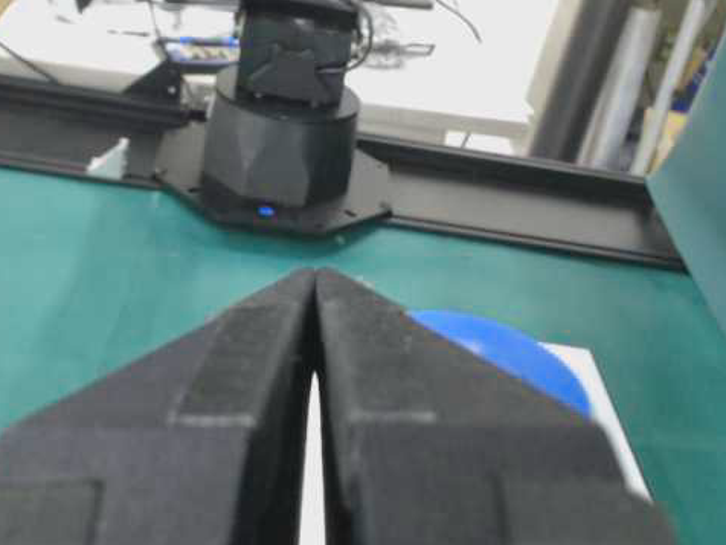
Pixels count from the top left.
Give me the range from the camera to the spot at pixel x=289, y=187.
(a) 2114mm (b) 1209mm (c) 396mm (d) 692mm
d
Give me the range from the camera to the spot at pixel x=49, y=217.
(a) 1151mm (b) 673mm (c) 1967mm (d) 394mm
b
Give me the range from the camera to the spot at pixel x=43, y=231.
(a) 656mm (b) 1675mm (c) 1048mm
a
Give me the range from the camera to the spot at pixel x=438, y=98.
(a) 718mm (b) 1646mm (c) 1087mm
c
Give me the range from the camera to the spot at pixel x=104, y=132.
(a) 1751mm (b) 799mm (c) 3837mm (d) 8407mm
b
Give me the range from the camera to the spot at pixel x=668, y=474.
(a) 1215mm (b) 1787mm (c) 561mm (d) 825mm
c
